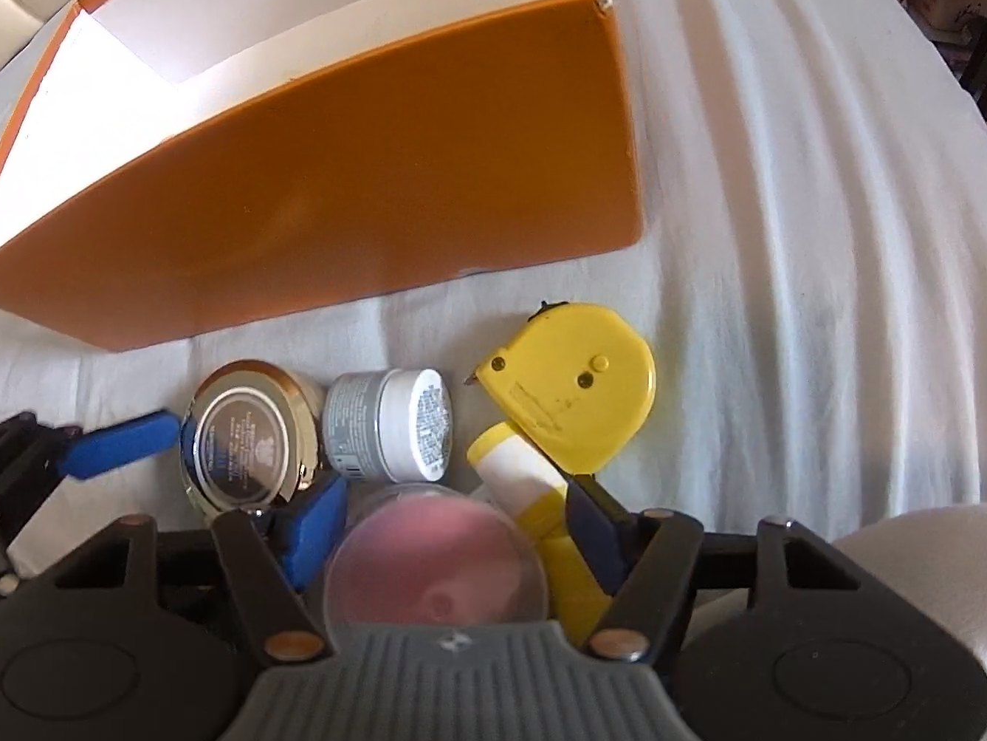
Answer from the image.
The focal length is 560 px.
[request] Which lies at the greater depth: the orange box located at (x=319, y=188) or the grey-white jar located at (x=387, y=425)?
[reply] grey-white jar
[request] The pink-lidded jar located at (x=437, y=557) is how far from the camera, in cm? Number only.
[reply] 11.6
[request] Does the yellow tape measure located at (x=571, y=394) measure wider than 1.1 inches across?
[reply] Yes.
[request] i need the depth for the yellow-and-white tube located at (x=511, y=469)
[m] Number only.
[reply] 0.171
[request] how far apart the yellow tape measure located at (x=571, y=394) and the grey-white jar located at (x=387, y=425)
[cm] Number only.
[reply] 5.8
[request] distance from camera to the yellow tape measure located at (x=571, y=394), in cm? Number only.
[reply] 16.9
